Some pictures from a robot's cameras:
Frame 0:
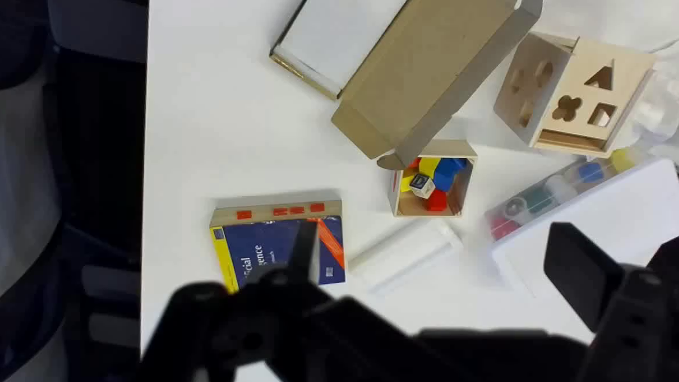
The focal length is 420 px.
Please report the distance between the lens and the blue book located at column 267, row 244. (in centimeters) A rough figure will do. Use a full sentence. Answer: The blue book located at column 267, row 244 sits 82 cm from the camera.
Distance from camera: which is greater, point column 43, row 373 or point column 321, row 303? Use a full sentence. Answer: Of point column 43, row 373 and point column 321, row 303, the one farther from the camera is point column 43, row 373.
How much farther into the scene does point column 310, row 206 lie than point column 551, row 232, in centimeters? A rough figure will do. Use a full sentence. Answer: Seen from the camera, point column 310, row 206 lies further off than point column 551, row 232 by about 65 cm.
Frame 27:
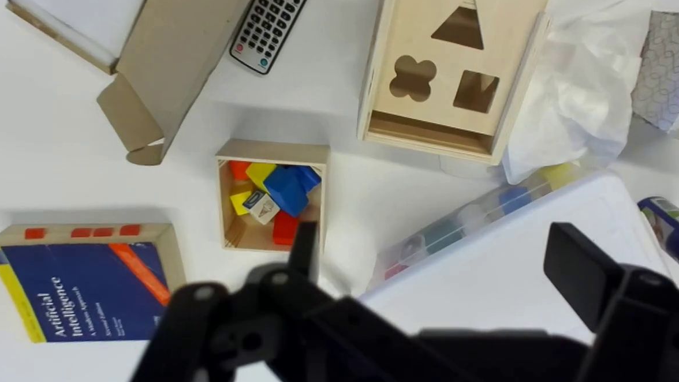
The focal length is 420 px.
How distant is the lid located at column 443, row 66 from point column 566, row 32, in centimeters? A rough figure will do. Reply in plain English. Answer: Straight-line distance, point column 566, row 32 to the lid located at column 443, row 66: 19 cm.
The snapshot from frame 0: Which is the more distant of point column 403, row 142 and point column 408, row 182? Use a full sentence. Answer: From the camera's viewpoint, the farther of point column 403, row 142 and point column 408, row 182 is point column 408, row 182.
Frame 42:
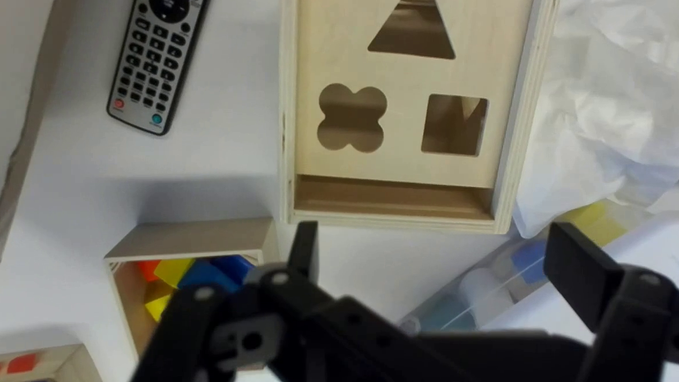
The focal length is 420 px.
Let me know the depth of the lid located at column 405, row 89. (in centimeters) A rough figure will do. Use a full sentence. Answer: The z-distance from the camera to the lid located at column 405, row 89 is 24 cm.
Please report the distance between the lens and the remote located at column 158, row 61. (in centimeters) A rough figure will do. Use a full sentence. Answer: In camera coordinates, the remote located at column 158, row 61 has a depth of 33 cm.
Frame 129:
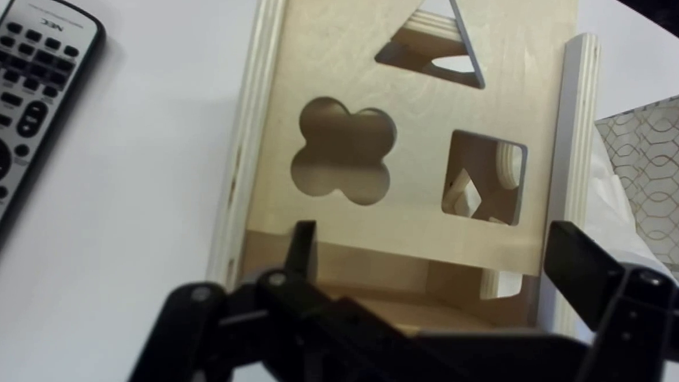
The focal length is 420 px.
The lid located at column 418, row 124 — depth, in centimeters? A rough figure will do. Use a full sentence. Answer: Seen from the camera, the lid located at column 418, row 124 lies at a depth of 17 cm.
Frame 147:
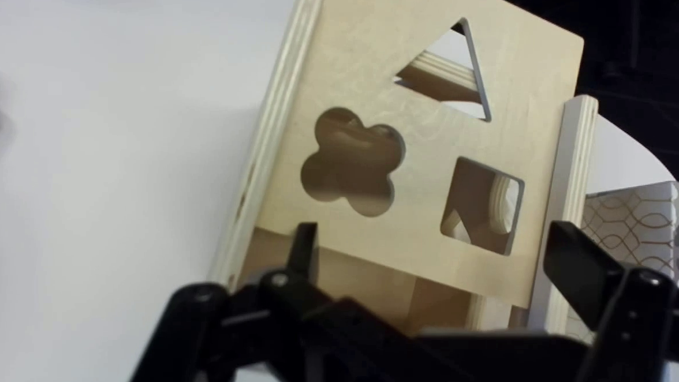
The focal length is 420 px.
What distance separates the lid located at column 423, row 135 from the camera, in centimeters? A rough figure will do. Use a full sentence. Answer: The distance from the camera to the lid located at column 423, row 135 is 17 cm.
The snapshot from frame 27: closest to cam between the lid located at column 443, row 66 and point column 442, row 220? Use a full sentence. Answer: When the lid located at column 443, row 66 and point column 442, row 220 are compared by distance to the camera, the closer is the lid located at column 443, row 66.
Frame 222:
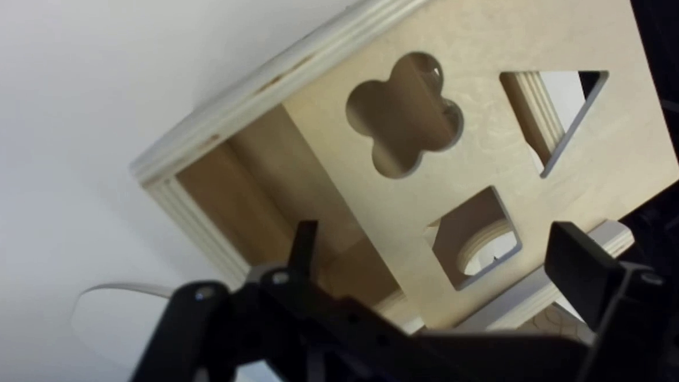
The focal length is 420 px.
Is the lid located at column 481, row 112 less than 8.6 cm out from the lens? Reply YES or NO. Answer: NO
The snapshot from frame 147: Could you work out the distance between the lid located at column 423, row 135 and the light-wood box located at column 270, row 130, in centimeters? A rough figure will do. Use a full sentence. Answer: From the lid located at column 423, row 135 to the light-wood box located at column 270, row 130 it is 6 cm.
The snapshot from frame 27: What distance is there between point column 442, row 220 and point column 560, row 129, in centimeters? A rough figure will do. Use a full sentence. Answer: Measured in 3D, the distance from point column 442, row 220 to point column 560, row 129 is 19 cm.
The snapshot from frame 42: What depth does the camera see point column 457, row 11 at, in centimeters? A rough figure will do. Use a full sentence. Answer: Looking through the camera, point column 457, row 11 is about 22 cm away.
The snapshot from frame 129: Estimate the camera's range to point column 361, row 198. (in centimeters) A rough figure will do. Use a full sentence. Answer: Looking through the camera, point column 361, row 198 is about 16 cm away.
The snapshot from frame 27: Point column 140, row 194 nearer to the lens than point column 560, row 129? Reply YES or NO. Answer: NO
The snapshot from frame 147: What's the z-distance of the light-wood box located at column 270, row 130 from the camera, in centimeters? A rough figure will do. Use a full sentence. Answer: Along the camera's viewing axis, the light-wood box located at column 270, row 130 is 15 cm out.
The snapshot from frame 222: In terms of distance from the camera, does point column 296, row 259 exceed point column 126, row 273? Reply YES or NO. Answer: NO
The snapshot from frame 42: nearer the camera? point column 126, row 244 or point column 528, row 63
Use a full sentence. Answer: Weighing point column 126, row 244 against point column 528, row 63 for camera distance, the nearer is point column 528, row 63.
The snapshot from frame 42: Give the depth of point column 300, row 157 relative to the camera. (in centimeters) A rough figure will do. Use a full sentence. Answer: Along the camera's viewing axis, point column 300, row 157 is 25 cm out.
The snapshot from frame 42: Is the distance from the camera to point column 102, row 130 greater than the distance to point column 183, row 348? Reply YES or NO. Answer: YES
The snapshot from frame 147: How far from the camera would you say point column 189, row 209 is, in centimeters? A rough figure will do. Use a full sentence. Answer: The distance from the camera to point column 189, row 209 is 26 cm.
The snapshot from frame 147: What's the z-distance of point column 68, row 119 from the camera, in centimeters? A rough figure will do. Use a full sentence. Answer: Point column 68, row 119 appears at a camera distance of 25 cm.
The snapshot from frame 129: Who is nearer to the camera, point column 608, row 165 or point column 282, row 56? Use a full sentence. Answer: Between point column 608, row 165 and point column 282, row 56, the one more in the foreground is point column 282, row 56.
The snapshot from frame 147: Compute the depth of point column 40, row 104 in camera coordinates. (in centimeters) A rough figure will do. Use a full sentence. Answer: Point column 40, row 104 lies at roughly 25 cm from the camera.
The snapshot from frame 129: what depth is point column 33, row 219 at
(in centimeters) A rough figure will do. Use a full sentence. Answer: The camera is separated from point column 33, row 219 by 24 cm.
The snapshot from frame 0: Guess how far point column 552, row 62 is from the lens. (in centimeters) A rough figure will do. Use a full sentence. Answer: Looking through the camera, point column 552, row 62 is about 59 cm away.
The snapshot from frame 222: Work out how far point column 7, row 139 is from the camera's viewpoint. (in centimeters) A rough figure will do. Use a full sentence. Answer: Along the camera's viewing axis, point column 7, row 139 is 24 cm out.
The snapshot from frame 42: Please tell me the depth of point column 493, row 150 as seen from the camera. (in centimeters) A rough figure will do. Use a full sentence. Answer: Point column 493, row 150 lies at roughly 25 cm from the camera.
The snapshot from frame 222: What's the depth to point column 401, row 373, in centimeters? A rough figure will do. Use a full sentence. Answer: Along the camera's viewing axis, point column 401, row 373 is 7 cm out.
